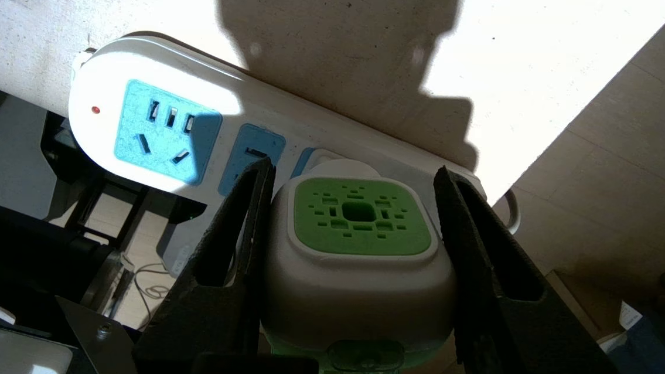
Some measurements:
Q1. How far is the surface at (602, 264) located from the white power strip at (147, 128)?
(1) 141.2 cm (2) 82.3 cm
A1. 1

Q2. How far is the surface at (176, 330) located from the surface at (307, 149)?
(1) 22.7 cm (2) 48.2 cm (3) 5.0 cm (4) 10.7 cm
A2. 4

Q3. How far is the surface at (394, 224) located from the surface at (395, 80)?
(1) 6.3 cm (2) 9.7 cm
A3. 2

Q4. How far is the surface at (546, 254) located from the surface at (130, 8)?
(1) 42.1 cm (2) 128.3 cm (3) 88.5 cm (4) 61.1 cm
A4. 2

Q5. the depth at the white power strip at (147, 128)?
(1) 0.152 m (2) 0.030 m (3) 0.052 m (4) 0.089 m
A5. 1

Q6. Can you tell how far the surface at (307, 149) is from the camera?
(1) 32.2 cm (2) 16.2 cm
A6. 2

